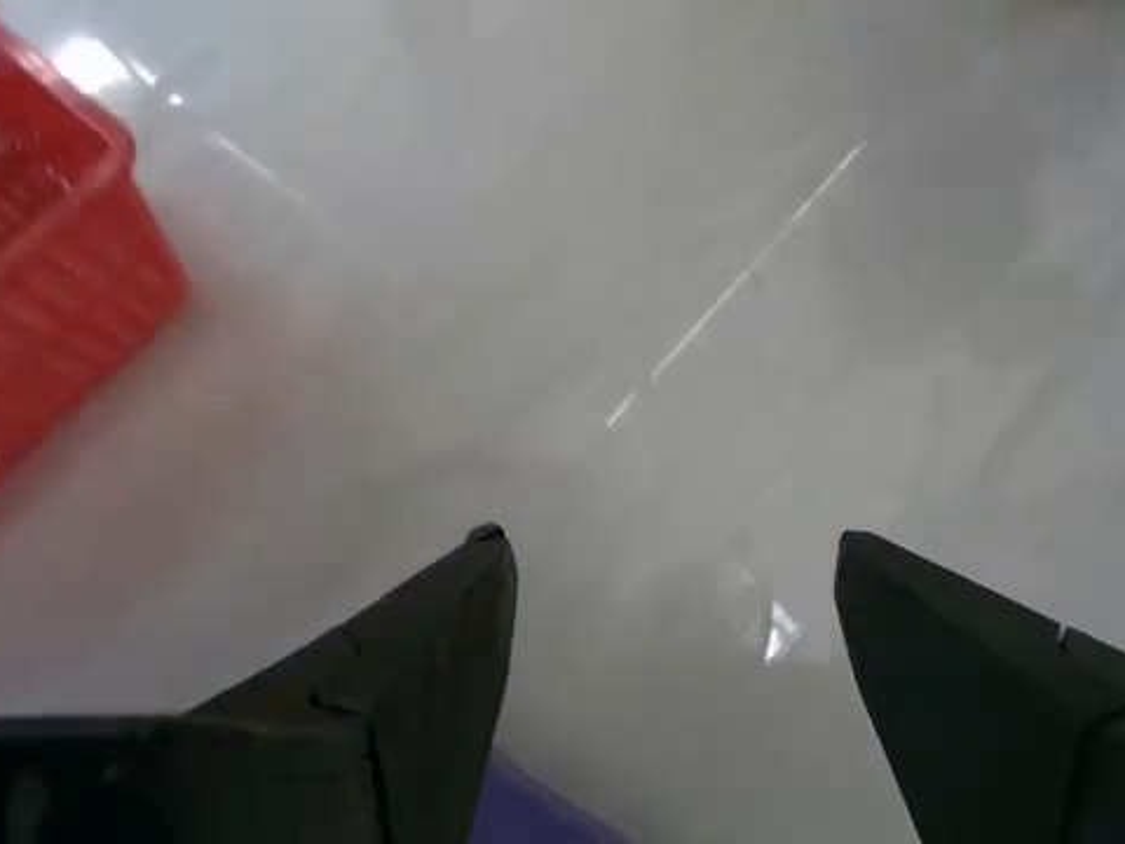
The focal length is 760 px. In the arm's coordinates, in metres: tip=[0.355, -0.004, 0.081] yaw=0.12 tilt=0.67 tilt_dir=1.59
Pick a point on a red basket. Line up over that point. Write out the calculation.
Red basket: at (19, 273)
Spot straight below the gripper: (630, 608)
Error right in the picture ≈ -0.125 m
Error up in the picture ≈ 0.059 m
Picture right, in the arm's axes = (cos(yaw), sin(yaw)) = (cos(0.12), sin(0.12)) = (0.993, 0.120)
Picture up, in the arm's axes = (-sin(yaw), cos(yaw)) = (-0.120, 0.993)
Move = error right × picture right + error up × picture up = -0.125 × (0.993, 0.120) + 0.059 × (-0.120, 0.993) = (-0.131, 0.044) m
New position = tip + move = (0.355, -0.004) + (-0.131, 0.044) = (0.224, 0.040) m
Distance to move = √((-0.131)² + 0.044²) = 0.138 m
Lined up already (within 0.02 m)? 0.138 ≥ 0.02, so no
